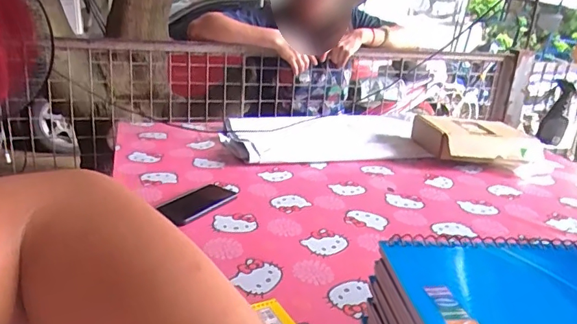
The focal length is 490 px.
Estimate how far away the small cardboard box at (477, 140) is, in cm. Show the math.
Edges: (411, 134), (543, 147)
True size ≈ 36.8 cm
Size in the image = √((543 - 411)² + (147 - 134)²) = 133 px
Depth = focal length × true size / size in the image = 490 × 36.8 / 133 = 135.6 cm
